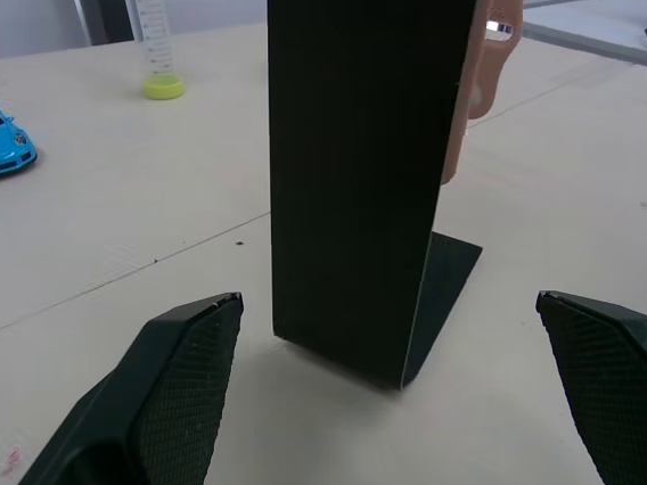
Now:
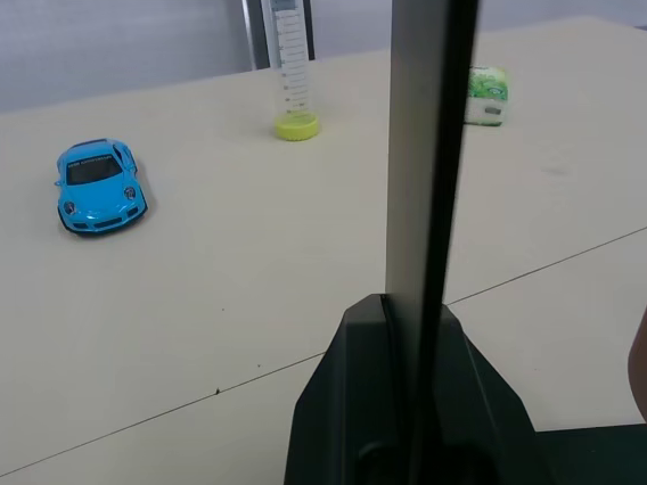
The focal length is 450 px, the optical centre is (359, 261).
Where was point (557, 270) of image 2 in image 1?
hidden
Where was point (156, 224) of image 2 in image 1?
[48, 168]
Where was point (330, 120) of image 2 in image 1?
[194, 82]
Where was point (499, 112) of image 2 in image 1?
hidden
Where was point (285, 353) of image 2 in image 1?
[205, 231]
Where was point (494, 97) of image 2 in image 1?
hidden
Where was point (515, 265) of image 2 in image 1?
hidden
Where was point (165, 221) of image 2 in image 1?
[57, 166]
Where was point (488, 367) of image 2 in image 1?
on the gripper
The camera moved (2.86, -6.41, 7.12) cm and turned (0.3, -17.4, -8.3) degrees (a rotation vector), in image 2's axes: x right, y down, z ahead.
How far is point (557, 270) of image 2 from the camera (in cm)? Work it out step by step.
Match in image 1: hidden, so can't triangulate
Depth ~ 23.4 cm
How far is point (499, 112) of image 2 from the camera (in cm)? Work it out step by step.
Match in image 1: hidden, so can't triangulate
Depth ~ 36.2 cm
